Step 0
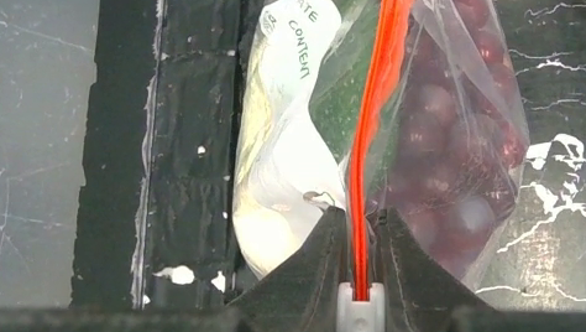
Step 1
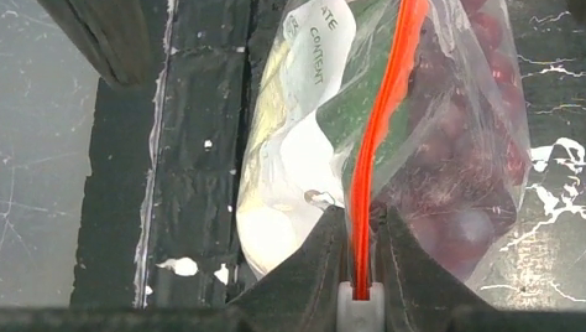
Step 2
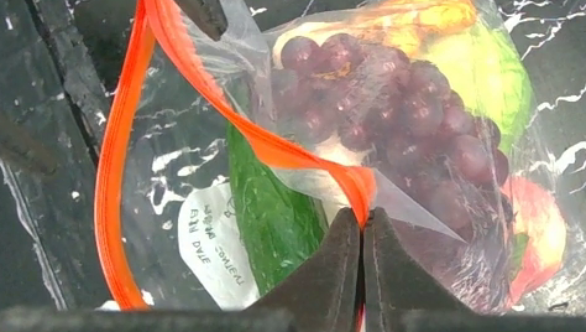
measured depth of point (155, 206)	41.8 centimetres
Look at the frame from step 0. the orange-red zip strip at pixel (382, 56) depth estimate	13.5 centimetres
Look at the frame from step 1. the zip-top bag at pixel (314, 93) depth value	16.9 centimetres
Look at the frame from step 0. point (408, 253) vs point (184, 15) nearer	point (408, 253)
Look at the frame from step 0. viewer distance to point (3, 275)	43.9 centimetres
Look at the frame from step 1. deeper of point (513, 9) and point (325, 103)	point (513, 9)
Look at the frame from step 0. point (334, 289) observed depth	8.9 centimetres
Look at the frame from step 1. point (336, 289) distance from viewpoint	8.9 centimetres
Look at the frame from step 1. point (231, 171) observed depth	40.8 centimetres
